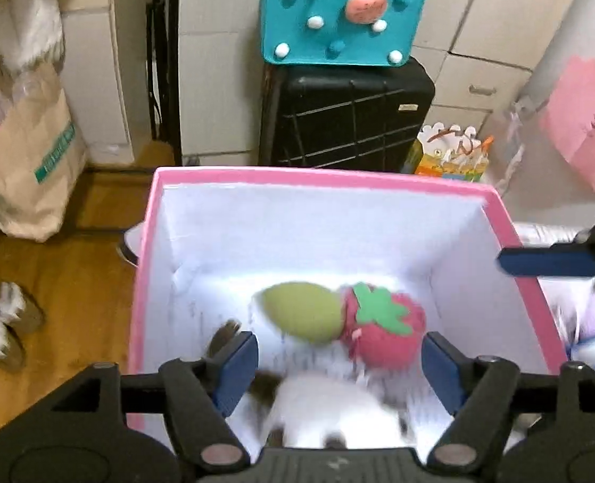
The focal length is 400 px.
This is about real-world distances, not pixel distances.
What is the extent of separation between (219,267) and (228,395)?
16.7 centimetres

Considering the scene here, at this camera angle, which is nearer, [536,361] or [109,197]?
[536,361]

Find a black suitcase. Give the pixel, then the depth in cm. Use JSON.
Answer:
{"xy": [348, 117], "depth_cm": 77.6}

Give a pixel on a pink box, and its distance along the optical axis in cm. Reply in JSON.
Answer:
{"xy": [148, 259], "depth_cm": 16.6}

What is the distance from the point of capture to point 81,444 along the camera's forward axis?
0.06 m

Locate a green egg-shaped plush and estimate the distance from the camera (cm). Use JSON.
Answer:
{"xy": [303, 309], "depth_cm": 24.9}

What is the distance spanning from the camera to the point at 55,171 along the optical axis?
31.08 inches

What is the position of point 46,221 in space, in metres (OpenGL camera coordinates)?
(-0.597, 0.050, -0.804)

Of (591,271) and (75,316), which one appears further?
(75,316)

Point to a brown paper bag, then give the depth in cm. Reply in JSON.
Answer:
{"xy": [23, 158], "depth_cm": 68.2}

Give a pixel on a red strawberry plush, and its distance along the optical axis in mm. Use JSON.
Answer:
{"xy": [387, 337], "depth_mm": 232}

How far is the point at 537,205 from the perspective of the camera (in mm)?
1068

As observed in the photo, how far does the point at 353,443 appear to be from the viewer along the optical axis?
0.16 m

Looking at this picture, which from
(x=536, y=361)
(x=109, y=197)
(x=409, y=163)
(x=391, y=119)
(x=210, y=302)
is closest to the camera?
(x=536, y=361)

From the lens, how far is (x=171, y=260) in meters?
0.24

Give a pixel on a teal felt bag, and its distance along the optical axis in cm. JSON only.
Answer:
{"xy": [340, 20], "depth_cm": 62.7}

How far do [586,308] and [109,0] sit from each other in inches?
41.81

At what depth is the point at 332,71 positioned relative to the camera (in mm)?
715

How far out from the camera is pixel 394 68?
2.479 ft

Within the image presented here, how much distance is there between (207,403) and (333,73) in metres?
0.73

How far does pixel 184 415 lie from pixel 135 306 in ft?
0.29

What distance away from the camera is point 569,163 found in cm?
83.4

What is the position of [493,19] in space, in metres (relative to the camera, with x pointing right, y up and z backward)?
(0.504, 0.596, -0.841)
